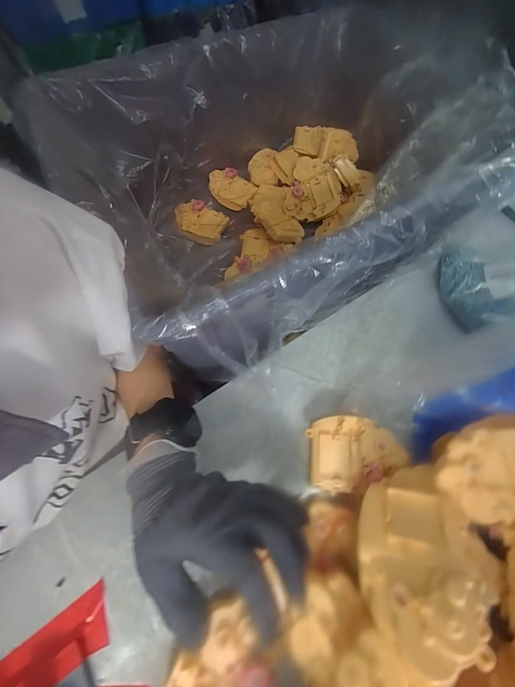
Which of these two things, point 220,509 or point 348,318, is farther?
point 348,318

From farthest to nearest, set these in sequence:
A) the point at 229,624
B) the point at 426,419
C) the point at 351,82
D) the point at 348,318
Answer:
the point at 351,82
the point at 348,318
the point at 426,419
the point at 229,624

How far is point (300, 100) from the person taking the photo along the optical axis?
0.509 m

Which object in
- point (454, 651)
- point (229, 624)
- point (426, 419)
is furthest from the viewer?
point (426, 419)

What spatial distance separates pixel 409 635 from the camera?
0.639ft

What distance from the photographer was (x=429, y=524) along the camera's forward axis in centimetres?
22.5

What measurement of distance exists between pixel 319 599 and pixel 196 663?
0.345 feet

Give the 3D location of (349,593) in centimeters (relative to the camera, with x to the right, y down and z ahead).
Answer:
(7.2, 17.9, 24.7)

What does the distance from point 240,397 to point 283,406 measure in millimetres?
50

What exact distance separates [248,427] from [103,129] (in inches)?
17.45

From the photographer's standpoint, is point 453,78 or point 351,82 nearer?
point 453,78

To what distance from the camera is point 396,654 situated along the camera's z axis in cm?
20.2

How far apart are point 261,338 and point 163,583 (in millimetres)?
195

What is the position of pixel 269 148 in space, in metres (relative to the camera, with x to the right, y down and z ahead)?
(0.028, -0.418, 0.573)

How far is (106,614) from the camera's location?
314mm

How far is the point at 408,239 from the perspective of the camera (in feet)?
0.973

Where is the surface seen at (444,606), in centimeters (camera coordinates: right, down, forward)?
(11.3, 15.1, 19.4)

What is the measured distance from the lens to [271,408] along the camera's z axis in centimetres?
35.4

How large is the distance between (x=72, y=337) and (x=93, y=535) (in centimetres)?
23.2

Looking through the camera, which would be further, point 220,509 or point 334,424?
point 334,424

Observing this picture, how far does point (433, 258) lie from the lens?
15.59 inches

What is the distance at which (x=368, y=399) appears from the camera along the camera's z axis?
34.9 cm

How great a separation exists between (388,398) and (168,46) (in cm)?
57.2
